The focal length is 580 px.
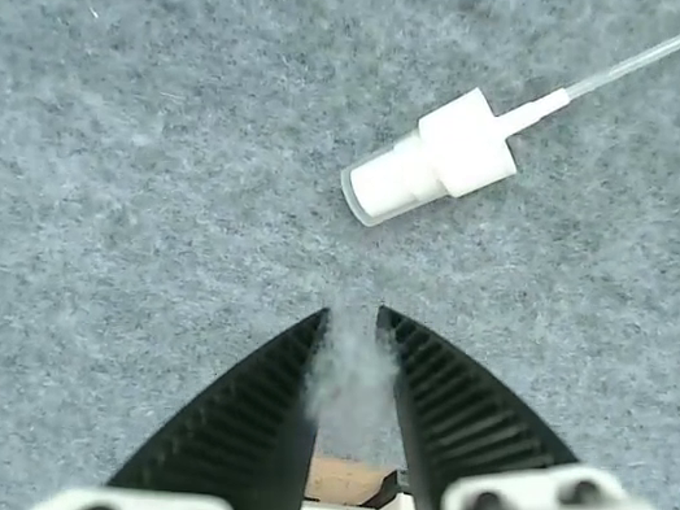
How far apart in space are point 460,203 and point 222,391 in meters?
0.09

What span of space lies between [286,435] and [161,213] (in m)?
0.09

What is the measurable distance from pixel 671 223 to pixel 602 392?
2.52 inches

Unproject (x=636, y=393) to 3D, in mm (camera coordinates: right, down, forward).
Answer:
(99, 46, 195)

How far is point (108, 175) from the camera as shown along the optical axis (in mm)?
168

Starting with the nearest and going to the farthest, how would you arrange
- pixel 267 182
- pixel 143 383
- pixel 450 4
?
pixel 450 4 → pixel 267 182 → pixel 143 383

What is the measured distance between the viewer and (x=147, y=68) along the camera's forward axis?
15.2 cm

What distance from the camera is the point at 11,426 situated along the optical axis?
22.0 cm

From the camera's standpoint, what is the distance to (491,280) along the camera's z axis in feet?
0.58

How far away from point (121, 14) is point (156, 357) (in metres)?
0.11

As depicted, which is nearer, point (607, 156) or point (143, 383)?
point (607, 156)

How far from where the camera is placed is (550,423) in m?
0.20

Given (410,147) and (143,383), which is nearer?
(410,147)

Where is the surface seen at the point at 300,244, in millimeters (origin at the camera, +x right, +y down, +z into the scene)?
(-12, -3, 174)

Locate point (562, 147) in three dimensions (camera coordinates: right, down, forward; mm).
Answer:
(60, -29, 154)

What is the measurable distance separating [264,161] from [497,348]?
9.5 centimetres

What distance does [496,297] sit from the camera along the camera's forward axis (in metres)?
0.18

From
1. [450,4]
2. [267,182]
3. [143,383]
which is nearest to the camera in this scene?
[450,4]

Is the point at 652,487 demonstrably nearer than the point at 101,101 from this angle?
No

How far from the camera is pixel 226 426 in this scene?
9.9 cm

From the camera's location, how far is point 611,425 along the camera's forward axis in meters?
0.20

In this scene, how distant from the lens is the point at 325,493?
22.8 cm

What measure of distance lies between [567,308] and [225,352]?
0.363 ft
